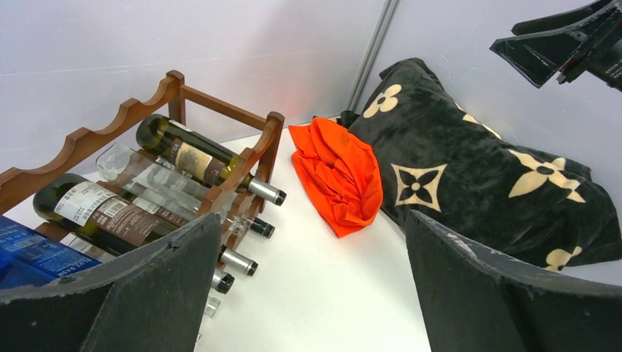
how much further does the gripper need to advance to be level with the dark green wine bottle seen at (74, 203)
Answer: 16.2 cm.
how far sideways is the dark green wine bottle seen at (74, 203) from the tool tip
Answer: Left 32.2 cm.
